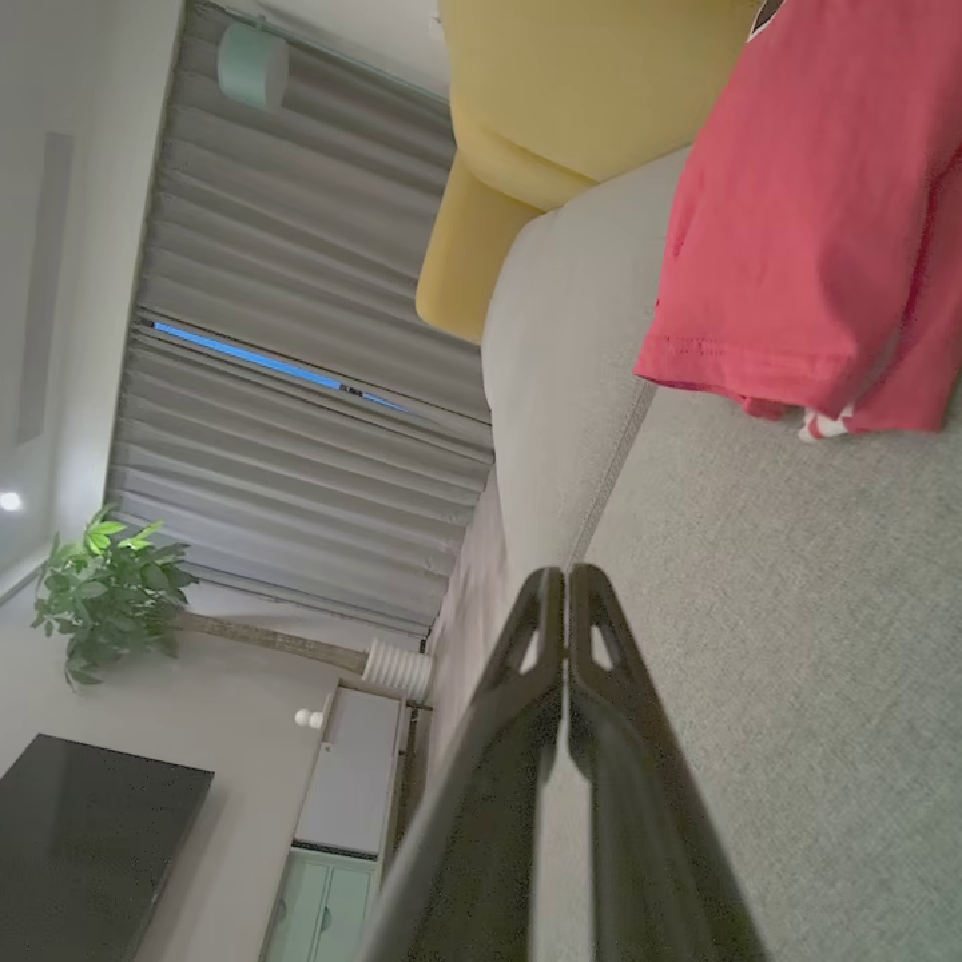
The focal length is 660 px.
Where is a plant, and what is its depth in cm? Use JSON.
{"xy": [108, 599], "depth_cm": 305.1}
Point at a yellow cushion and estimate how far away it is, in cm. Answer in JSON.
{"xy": [483, 218], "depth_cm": 253.7}
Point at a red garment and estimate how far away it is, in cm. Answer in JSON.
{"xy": [857, 162], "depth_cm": 17.9}
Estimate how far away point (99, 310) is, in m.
3.276
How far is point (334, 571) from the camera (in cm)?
411.4
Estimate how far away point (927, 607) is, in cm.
16.5
